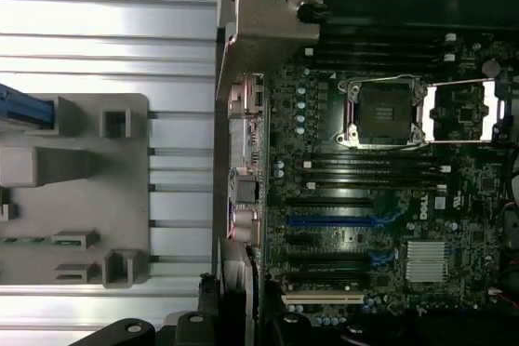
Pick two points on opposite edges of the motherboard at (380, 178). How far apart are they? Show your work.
Physical size ≈ 29.9 cm
Opposite edges: (375, 312), (386, 31)
Size in pixels = sqrt((386 - 375)^2 + (312 - 31)^2) = 281 px
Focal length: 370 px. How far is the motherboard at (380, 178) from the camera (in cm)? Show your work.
Distance from the camera = focal length * physical size / size in pixels = 370 * 29.9 / 281 = 39.4 cm
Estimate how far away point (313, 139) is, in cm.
38.7
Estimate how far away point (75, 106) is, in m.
0.390
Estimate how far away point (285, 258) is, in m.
0.394
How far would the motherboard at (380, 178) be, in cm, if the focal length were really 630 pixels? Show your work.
Distance from the camera = focal length * physical size / size in pixels = 630 * 29.9 / 281 = 67.0 cm
